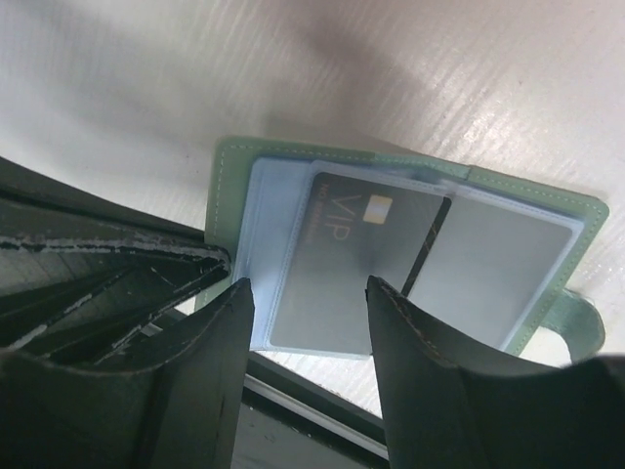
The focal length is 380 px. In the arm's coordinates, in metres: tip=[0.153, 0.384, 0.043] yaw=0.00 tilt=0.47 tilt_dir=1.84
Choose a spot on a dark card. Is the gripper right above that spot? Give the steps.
Dark card: pixel (365, 229)
Going straight down, the gripper lands at: (314, 269)
Gap right in the picture ≈ 0.020 m
Gap up in the picture ≈ 0.017 m
Picture right, in the arm's axes = (cos(yaw), sin(yaw)) = (cos(0.00), sin(0.00)) = (1.000, 0.000)
Picture up, in the arm's axes = (-sin(yaw), cos(yaw)) = (0.000, 1.000)
Move = gap right · picture right + gap up · picture up = 0.020 · (1.000, 0.000) + 0.017 · (0.000, 1.000) = (0.020, 0.017) m
Goal = tip + move = (0.153, 0.384) + (0.020, 0.017) = (0.173, 0.401) m
Distance to move = √(0.020² + 0.017²) = 0.026 m
Lined up (within 0.02 m)? 0.026 ≥ 0.02, so no
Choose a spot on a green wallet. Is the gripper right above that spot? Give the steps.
Green wallet: pixel (559, 310)
Going straight down, the gripper lands at: (314, 269)
Gap right in the picture ≈ 0.113 m
Gap up in the picture ≈ -0.027 m
Picture right, in the arm's axes = (cos(yaw), sin(yaw)) = (cos(0.00), sin(0.00)) = (1.000, 0.000)
Picture up, in the arm's axes = (-sin(yaw), cos(yaw)) = (0.000, 1.000)
Move = gap right · picture right + gap up · picture up = 0.113 · (1.000, 0.000) + (-0.027) · (0.000, 1.000) = (0.113, -0.027) m
Goal = tip + move = (0.153, 0.384) + (0.113, -0.027) = (0.266, 0.357) m
Distance to move = √(0.113² + (-0.027)²) = 0.116 m
Lined up (within 0.02 m)? 0.116 ≥ 0.02, so no
